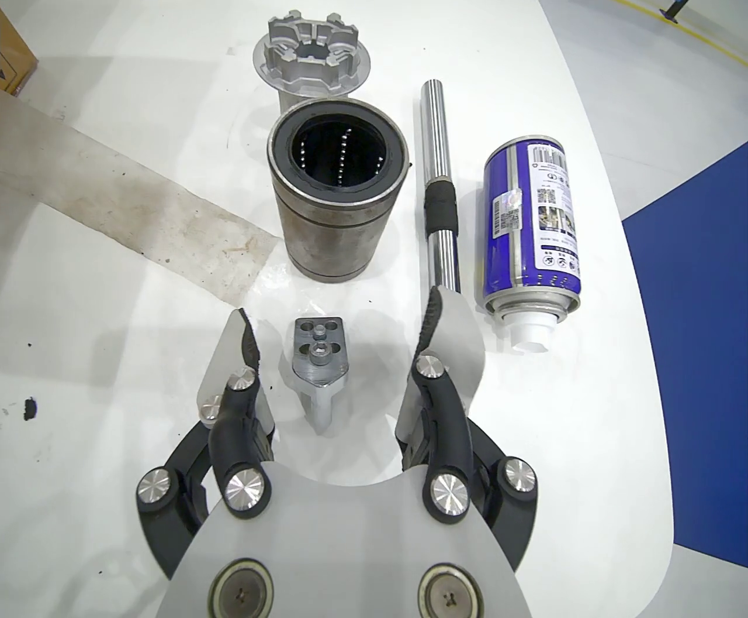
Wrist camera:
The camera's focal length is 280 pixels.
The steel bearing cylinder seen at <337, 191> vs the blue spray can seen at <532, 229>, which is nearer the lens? steel bearing cylinder
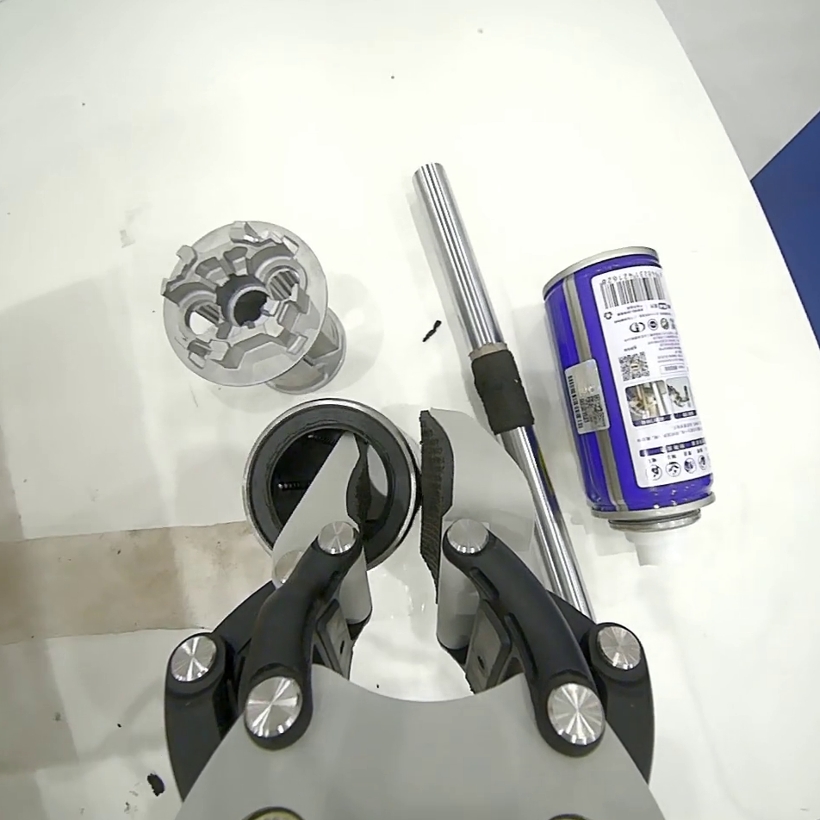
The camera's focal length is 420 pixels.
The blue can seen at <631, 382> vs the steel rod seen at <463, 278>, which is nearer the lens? blue can
